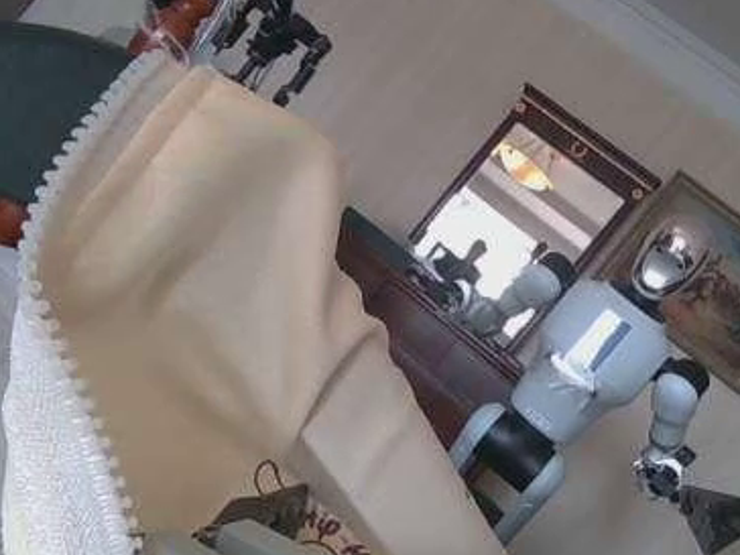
how far the point at (706, 173) from the point at (718, 366)
(Unit: meters)
0.85

Work out how far the point at (525, 545) is from the point at (673, 173). (Unit: meters)
1.75

What is the depth value of the point at (690, 338) (meters)?
3.28

How far off is the point at (718, 366) from whoever took this picture (meters)?
3.23

What's the depth of the point at (673, 173) in this frame (meters)?
3.41

